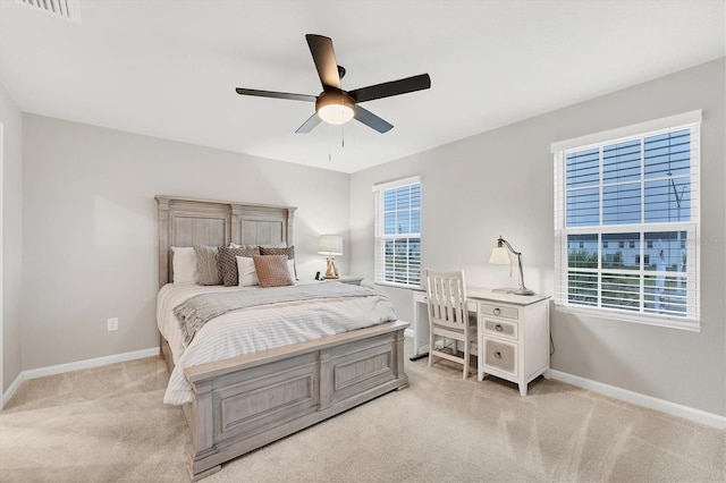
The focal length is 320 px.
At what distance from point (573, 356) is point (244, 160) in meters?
4.25

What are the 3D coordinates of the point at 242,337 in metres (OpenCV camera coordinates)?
(-0.75, 0.59, 2.01)

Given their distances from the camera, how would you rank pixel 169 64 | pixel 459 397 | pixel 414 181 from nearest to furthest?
pixel 169 64
pixel 459 397
pixel 414 181

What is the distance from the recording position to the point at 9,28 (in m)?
1.87

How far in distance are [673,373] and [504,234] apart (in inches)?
64.7

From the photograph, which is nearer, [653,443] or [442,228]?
[653,443]

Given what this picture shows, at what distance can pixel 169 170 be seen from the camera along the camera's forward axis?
373 centimetres

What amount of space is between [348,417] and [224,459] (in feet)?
2.77

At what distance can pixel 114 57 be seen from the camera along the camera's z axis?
2.15 m

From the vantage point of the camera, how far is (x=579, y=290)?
289 centimetres

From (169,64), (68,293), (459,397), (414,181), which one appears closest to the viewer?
(169,64)

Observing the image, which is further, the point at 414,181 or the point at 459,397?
the point at 414,181

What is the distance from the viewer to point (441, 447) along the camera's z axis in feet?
6.55

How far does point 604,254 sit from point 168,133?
4418 millimetres

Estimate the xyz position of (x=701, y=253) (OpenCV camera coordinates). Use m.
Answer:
(2.35, 0.08, 2.26)

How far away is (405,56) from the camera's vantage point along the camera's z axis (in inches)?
84.3

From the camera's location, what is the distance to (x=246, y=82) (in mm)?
2471

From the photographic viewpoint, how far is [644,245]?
8.29 ft

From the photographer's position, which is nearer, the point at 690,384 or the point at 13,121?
the point at 690,384

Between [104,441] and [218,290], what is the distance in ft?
4.00

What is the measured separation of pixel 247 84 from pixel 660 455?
12.0 feet

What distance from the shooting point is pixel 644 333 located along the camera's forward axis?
249 centimetres

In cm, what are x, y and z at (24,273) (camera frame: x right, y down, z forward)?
(-310, 30, 297)
